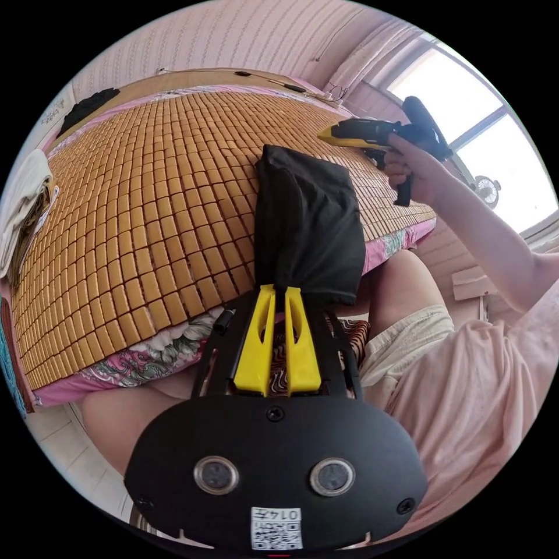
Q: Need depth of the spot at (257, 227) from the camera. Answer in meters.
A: 0.241
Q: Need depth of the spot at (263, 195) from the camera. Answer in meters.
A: 0.248
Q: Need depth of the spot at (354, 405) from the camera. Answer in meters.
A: 0.046
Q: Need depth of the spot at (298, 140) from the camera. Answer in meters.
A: 0.378
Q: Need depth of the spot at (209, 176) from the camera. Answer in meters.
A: 0.244
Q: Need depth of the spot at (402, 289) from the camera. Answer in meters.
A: 0.316
